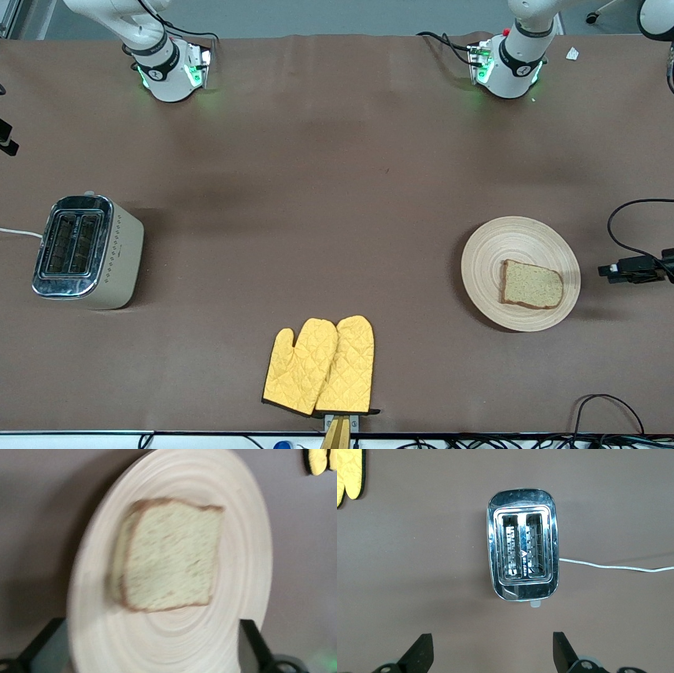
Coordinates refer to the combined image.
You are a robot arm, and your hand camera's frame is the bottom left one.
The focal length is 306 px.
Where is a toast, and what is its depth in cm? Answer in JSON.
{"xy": [169, 556], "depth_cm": 29.1}
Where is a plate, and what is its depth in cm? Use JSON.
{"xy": [233, 506], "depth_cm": 38.5}
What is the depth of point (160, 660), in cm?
32.1
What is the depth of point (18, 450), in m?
0.226
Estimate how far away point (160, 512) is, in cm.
27.6
